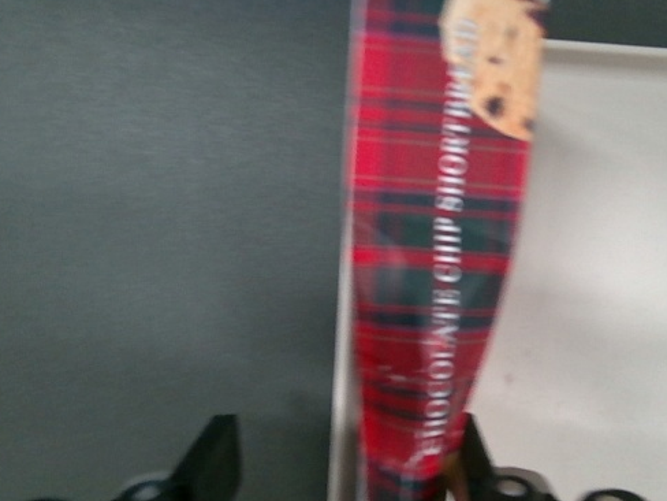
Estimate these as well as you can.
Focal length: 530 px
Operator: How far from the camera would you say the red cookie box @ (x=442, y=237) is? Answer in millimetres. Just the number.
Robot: 112
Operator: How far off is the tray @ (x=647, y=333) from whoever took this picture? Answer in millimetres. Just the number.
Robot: 200
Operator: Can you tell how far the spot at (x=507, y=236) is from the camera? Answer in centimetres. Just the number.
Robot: 11.3
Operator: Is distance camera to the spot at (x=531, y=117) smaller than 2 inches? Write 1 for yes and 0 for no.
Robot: 0
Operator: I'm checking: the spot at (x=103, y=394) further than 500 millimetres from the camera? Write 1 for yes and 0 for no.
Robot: 0
